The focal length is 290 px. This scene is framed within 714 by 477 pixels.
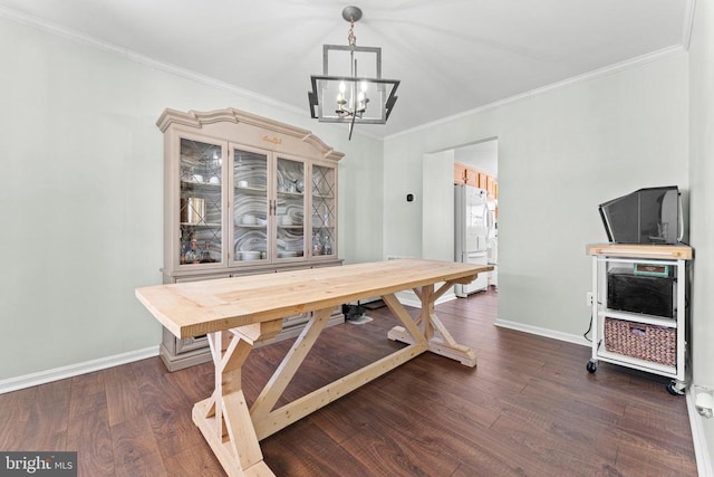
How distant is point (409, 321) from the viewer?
7.56 feet

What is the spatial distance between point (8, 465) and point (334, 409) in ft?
4.80

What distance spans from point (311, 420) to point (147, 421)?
88cm

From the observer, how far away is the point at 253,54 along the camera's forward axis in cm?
232

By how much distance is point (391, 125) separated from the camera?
390cm

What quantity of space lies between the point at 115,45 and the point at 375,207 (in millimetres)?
3122

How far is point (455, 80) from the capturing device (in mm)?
2738

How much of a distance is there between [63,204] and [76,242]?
27cm

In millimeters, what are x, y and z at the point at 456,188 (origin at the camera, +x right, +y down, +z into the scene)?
(1574, -792, 4637)

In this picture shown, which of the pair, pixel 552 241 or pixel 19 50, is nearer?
pixel 19 50

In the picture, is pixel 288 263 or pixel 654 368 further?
pixel 288 263

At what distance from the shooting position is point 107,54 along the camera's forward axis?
2.20 m

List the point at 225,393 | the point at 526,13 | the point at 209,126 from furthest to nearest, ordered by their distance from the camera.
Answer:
1. the point at 209,126
2. the point at 526,13
3. the point at 225,393

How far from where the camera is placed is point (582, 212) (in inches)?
104

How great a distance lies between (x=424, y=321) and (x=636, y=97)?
2.50 metres

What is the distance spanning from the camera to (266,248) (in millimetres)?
2807

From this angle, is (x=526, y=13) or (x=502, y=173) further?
(x=502, y=173)

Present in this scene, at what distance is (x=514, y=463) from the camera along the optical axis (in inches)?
50.9

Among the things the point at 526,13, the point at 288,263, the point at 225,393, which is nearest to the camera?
the point at 225,393

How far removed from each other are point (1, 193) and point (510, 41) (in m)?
3.57

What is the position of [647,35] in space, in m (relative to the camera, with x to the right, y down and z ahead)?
(2.04, -1.43, 2.07)

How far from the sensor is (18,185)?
6.23ft

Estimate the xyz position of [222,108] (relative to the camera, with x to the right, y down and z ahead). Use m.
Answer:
(-1.22, -1.17, 2.66)
